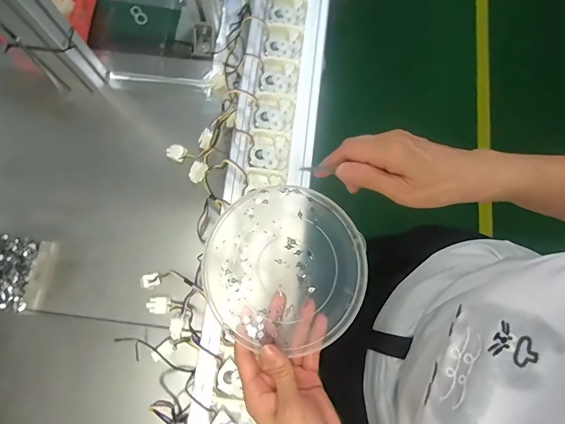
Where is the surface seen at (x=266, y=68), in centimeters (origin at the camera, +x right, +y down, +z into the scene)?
(-2.1, -19.0, 47.9)

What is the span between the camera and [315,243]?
378 millimetres

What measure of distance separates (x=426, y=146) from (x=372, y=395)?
30.6 cm

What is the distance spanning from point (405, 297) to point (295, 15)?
396 mm

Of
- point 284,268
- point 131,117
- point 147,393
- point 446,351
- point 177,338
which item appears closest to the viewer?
point 446,351

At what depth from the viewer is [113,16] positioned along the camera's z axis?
0.658 metres

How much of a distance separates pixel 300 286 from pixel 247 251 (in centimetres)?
6.1

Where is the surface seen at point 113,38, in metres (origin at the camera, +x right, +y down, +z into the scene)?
(-0.308, -0.316, 0.653)

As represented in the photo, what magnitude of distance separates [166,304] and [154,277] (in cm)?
4.4

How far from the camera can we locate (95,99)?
2.150 ft

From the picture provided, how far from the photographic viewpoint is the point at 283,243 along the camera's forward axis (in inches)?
14.54

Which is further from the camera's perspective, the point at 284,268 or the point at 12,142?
the point at 12,142

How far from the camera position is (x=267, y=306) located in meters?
0.361

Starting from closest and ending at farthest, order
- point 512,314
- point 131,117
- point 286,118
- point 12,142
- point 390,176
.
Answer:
point 512,314 → point 390,176 → point 286,118 → point 131,117 → point 12,142

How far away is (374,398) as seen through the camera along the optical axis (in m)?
0.452

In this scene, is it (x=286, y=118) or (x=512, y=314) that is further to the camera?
(x=286, y=118)

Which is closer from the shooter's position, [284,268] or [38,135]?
[284,268]

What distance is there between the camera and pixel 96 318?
0.563 metres

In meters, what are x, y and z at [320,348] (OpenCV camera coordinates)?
(0.037, 0.131, 0.369)

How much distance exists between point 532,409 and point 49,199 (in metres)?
1.001

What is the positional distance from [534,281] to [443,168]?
11.2 cm

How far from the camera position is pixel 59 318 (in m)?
0.560

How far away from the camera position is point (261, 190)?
0.380 metres
